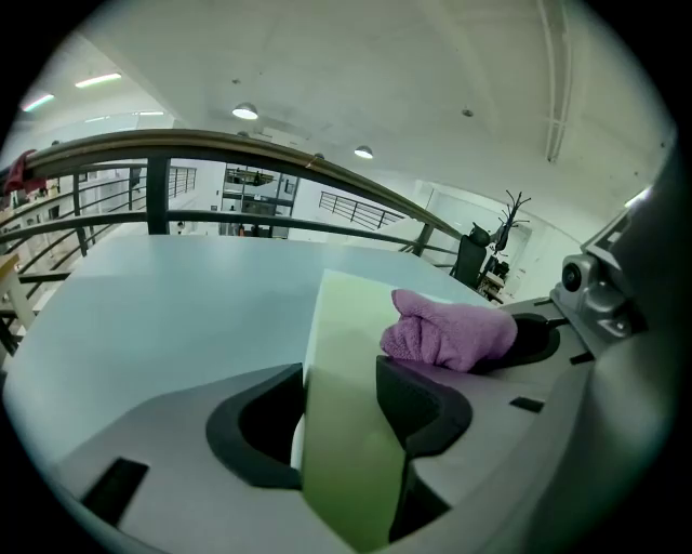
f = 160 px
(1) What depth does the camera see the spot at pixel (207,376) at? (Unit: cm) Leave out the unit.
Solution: 10
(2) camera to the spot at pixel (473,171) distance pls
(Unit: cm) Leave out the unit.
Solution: 268
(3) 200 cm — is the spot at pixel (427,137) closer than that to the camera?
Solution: Nope.
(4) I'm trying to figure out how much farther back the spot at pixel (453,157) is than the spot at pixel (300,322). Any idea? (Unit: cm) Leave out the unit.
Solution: 265
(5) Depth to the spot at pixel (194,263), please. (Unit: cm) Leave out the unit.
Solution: 21
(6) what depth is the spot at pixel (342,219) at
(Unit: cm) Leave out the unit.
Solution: 546
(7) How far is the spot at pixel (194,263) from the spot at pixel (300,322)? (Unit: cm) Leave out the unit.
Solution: 21
